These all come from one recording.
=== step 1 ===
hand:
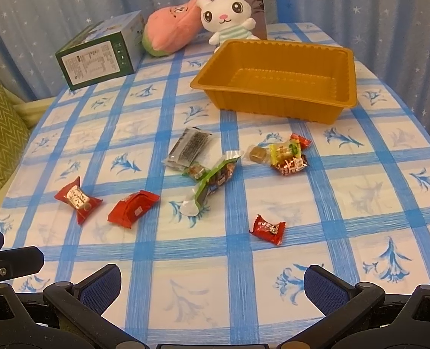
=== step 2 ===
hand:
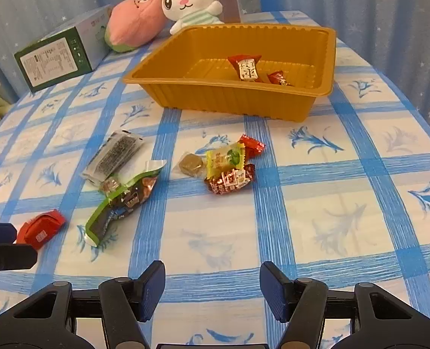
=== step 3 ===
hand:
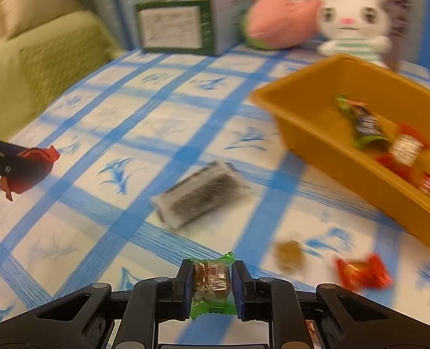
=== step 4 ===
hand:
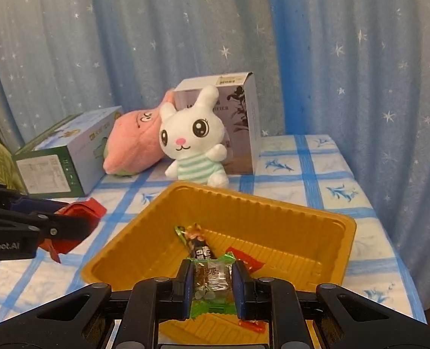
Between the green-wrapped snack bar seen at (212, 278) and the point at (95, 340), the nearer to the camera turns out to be the point at (95, 340).
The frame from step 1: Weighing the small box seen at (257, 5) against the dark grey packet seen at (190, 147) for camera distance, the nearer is the dark grey packet.
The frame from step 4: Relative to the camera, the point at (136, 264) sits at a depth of 35.8 cm.
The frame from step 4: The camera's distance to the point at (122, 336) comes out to 5.8 cm.
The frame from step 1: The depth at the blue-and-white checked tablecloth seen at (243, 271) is 29.9 cm.
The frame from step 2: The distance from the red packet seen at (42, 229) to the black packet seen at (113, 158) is 12.0 cm.
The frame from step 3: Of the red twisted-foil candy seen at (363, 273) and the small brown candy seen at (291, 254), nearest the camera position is the red twisted-foil candy.
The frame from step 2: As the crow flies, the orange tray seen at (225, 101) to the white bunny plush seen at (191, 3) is 29.4 cm.
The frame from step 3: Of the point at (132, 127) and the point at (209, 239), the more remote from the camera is the point at (132, 127).
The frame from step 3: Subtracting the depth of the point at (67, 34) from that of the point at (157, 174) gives -77.1 cm.
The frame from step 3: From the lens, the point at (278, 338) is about 5.8 cm away.
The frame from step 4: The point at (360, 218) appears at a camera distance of 39.6 cm.
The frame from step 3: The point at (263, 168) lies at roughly 29.9 cm from the camera.
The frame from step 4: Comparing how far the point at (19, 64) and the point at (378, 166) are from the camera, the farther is the point at (19, 64).
